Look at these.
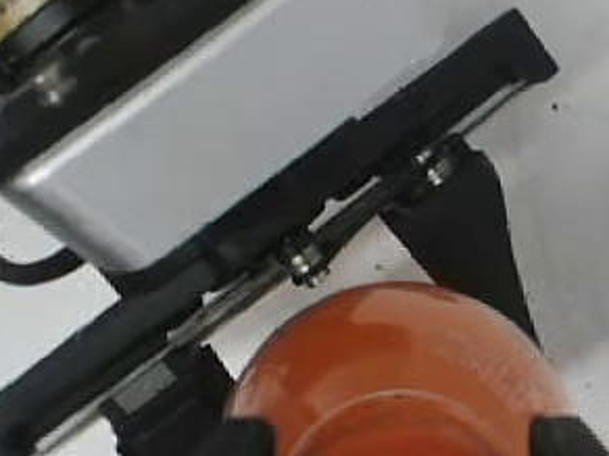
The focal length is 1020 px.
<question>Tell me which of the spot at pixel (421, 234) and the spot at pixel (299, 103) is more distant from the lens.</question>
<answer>the spot at pixel (421, 234)</answer>
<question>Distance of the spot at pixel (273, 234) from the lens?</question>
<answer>8.9 inches</answer>
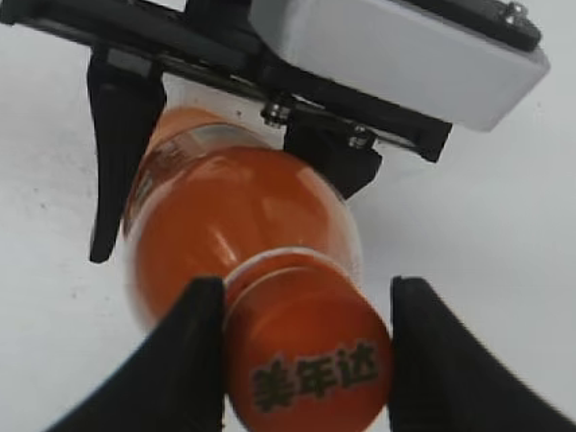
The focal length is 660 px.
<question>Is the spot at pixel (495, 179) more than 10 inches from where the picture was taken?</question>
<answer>yes</answer>
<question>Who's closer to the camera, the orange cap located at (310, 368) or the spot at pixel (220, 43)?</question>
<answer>the orange cap located at (310, 368)</answer>
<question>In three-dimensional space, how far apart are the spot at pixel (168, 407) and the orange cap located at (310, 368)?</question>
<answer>1.5 inches</answer>
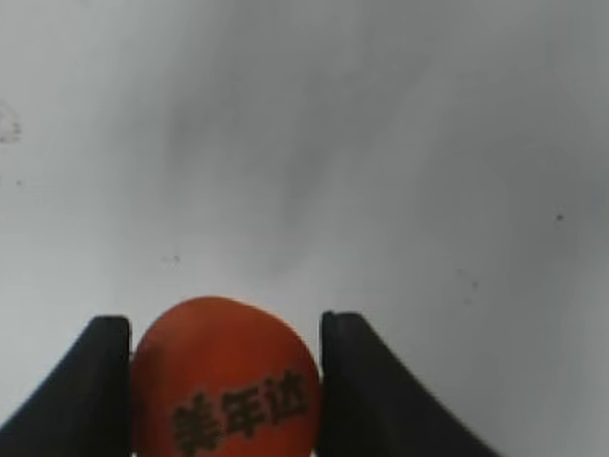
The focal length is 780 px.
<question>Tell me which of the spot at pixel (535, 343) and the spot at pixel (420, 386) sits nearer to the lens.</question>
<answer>the spot at pixel (420, 386)</answer>
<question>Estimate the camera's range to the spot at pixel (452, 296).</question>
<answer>6.5 inches</answer>
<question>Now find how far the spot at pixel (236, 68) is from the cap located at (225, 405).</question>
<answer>2.6 inches</answer>
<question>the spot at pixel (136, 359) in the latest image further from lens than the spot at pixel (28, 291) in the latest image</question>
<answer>no</answer>
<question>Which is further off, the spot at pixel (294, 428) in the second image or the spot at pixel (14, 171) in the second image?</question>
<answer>the spot at pixel (14, 171) in the second image</answer>
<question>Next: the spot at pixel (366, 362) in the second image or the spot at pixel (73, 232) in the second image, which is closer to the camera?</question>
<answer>the spot at pixel (366, 362) in the second image</answer>
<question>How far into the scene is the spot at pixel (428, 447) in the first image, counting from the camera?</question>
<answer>4.4 inches</answer>
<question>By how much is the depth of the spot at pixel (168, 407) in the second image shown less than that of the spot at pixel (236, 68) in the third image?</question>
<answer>2.6 inches</answer>
